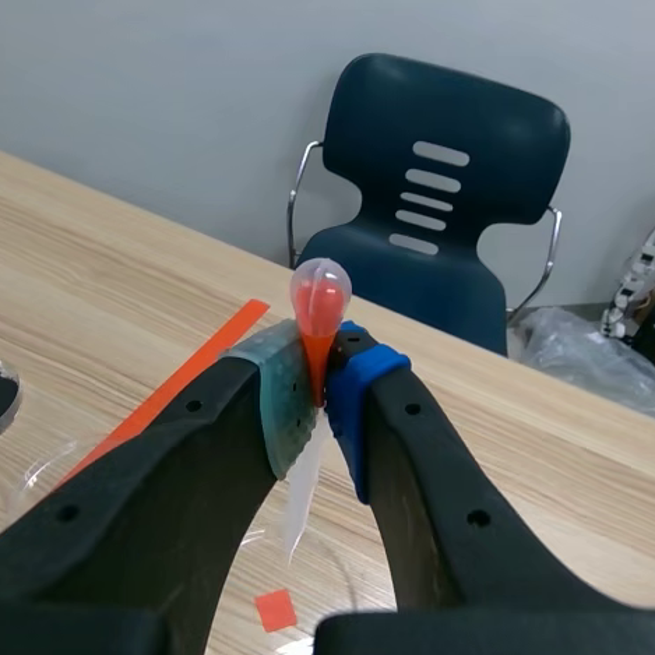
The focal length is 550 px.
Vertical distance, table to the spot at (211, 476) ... 256 mm
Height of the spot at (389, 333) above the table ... 0 mm
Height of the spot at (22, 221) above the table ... 0 mm
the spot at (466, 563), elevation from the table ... 279 mm
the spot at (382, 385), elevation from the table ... 265 mm
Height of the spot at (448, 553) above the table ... 278 mm
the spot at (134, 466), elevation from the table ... 268 mm
